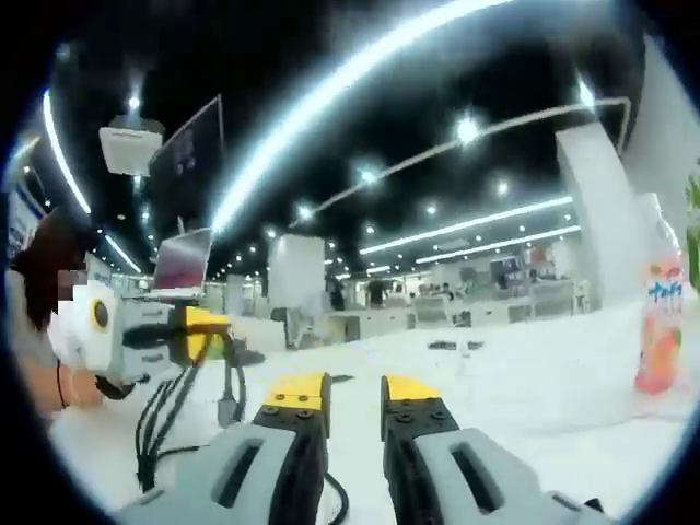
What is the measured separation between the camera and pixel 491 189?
3.613m

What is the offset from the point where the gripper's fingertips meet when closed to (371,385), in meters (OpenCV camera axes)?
(0.001, 0.148, 0.218)

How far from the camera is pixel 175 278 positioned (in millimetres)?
631

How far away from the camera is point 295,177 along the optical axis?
3.379m

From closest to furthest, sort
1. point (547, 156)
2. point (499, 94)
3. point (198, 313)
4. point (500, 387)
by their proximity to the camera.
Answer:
point (198, 313)
point (500, 387)
point (499, 94)
point (547, 156)

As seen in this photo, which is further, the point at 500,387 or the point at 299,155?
the point at 299,155

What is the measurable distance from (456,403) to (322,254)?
479.5 centimetres

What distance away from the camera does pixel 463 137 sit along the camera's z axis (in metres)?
2.285

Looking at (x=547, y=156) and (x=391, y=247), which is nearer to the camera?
(x=547, y=156)

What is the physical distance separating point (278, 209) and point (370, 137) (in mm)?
2465

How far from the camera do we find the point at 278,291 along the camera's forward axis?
14.685 ft

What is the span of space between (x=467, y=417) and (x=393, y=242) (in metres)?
5.077

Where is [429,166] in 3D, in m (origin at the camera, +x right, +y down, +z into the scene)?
(1.009, -1.491, 3.264)

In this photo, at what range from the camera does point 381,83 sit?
1839mm

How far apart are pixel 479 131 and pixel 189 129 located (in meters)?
2.741

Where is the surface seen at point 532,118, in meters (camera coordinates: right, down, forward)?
(1.888, -1.624, 1.691)

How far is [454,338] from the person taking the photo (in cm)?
66.8

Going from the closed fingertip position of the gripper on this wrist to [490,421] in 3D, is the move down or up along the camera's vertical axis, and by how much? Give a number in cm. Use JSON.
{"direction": "down", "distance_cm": 10.6}

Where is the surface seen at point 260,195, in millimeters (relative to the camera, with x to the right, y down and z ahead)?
(-1867, -1229, 3766)

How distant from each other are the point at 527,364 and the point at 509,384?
8.9 centimetres

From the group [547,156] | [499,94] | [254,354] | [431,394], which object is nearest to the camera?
[431,394]

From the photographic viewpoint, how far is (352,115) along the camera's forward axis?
90.49 inches

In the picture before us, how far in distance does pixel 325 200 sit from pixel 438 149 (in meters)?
2.228

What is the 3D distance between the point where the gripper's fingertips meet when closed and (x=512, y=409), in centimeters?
19.0

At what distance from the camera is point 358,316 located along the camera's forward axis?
10.554 feet

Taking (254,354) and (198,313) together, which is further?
(254,354)

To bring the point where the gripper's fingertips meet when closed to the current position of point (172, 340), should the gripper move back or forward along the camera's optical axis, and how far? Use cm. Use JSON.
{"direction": "forward", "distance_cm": 2.2}
